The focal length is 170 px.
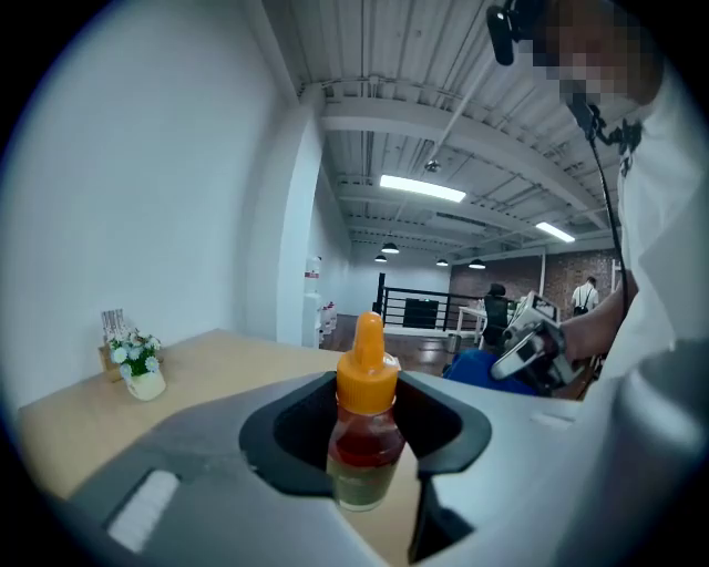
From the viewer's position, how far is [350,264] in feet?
14.722

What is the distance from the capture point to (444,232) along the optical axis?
4233mm

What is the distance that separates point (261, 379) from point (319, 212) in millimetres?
2543

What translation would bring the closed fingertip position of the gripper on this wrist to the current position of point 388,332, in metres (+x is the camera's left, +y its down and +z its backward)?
(-0.605, 0.904, -3.220)

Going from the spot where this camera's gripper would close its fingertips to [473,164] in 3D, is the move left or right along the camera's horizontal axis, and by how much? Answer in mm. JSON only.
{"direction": "right", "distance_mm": 1669}

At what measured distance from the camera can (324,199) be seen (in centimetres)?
259.9

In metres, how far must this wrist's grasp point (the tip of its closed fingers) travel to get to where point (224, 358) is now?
0.711

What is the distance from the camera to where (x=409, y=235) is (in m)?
4.295

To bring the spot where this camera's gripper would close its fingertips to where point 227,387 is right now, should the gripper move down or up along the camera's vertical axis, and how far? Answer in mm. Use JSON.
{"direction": "down", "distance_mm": 251}

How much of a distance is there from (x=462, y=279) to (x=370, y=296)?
3028mm

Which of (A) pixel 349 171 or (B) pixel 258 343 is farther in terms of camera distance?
(A) pixel 349 171

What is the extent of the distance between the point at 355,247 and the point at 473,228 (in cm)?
309.6

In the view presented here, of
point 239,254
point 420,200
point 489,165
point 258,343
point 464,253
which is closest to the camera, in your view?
point 258,343

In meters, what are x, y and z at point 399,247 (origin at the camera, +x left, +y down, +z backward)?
(-1.118, -1.058, -4.427)

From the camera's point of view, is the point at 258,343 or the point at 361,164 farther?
the point at 361,164

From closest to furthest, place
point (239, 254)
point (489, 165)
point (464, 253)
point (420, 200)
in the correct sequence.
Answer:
point (239, 254), point (489, 165), point (420, 200), point (464, 253)

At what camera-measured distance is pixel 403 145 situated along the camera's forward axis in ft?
5.989

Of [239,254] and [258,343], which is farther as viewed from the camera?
[239,254]

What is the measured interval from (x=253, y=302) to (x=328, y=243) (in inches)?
89.88

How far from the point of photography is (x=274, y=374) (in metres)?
0.502

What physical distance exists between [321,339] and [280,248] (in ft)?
5.933

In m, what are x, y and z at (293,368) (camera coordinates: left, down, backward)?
(0.244, 0.308, -0.566)

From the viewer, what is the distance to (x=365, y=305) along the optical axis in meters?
4.528

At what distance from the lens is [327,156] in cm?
202.3

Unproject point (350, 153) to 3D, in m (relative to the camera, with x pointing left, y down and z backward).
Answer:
(0.116, -1.990, -2.114)

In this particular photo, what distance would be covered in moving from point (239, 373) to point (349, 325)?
11.045 ft

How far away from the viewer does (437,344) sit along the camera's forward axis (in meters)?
2.834
